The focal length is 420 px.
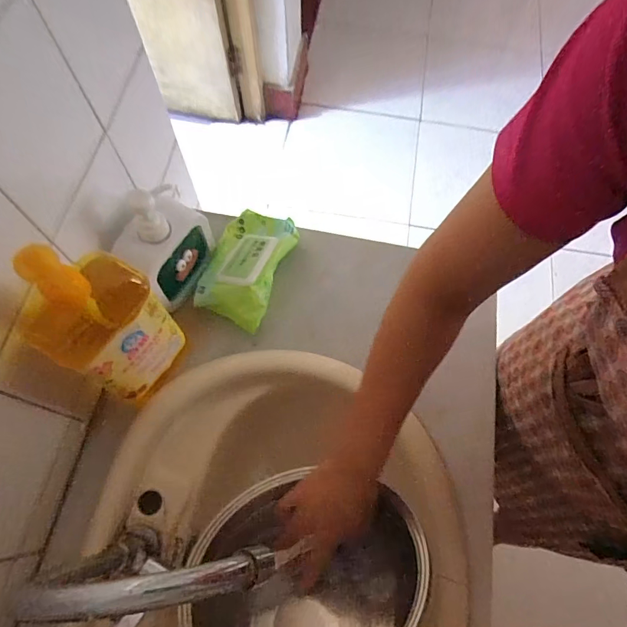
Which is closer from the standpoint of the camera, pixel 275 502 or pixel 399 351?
pixel 399 351

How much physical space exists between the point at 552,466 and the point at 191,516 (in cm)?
44.1

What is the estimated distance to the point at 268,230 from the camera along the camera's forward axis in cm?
62.6

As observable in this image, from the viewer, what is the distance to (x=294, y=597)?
1.485ft

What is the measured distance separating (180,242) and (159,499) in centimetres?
31.3

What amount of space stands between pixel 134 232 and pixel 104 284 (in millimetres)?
96

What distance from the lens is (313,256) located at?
663 millimetres

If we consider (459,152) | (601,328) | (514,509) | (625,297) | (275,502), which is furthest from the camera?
(459,152)

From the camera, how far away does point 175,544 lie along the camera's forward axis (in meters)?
0.483

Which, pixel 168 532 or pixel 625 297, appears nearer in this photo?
pixel 625 297

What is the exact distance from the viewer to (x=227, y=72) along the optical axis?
143.2 cm

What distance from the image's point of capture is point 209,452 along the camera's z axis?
0.522 metres

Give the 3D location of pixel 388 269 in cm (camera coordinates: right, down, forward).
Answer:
(11.8, -6.9, 66.4)

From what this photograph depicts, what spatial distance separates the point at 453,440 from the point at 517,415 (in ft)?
0.290

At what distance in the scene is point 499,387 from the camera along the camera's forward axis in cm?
58.8

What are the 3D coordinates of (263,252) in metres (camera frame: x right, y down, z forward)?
(-0.068, -0.083, 0.591)

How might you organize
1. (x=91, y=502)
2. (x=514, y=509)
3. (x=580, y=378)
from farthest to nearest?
(x=514, y=509), (x=91, y=502), (x=580, y=378)

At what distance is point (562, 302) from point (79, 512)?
0.630 m

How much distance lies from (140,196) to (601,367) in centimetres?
47.0

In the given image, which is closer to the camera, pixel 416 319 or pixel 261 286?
pixel 416 319

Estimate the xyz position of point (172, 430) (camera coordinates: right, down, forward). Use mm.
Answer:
(-171, 142, 516)

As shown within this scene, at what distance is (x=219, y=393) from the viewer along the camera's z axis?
21.08 inches

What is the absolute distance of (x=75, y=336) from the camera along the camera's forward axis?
0.440 meters
